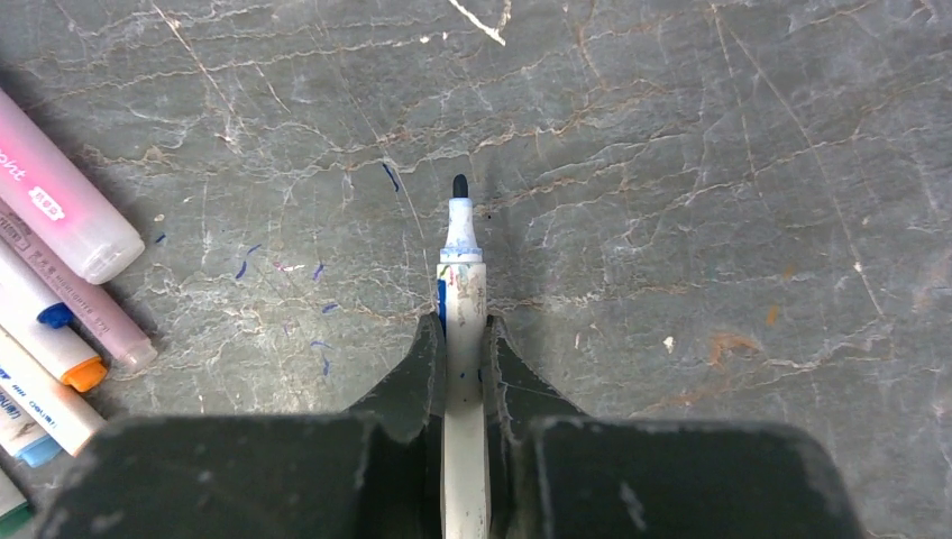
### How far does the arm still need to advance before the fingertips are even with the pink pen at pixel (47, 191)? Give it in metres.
0.038

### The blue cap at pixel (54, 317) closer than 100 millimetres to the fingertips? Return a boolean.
false

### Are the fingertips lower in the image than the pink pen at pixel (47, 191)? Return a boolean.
true

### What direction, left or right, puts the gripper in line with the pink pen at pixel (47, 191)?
left

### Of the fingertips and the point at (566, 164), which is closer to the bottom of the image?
the fingertips

